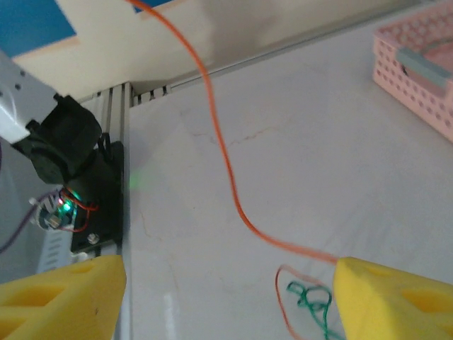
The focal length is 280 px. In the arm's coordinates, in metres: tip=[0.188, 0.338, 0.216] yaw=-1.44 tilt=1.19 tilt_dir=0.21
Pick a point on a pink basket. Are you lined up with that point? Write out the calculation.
Pink basket: pixel (398, 51)
Going straight down, the gripper lands: below the picture
Offset right in the picture ≈ 0.196 m
Offset up in the picture ≈ 0.304 m
Picture right, in the arm's axes = (cos(yaw), sin(yaw)) = (cos(-1.44), sin(-1.44)) = (0.130, -0.991)
Picture up, in the arm's axes = (-sin(yaw), cos(yaw)) = (0.991, 0.130)
Move = offset right * picture right + offset up * picture up = 0.196 * (0.130, -0.991) + 0.304 * (0.991, 0.130) = (0.327, -0.155) m
Target = tip + move = (0.188, 0.338) + (0.327, -0.155) = (0.515, 0.183) m
Length of the move = sqrt(0.327^2 + (-0.155)^2) = 0.362 m
Lined up (within 0.02 m)? 0.362 >= 0.02, so no
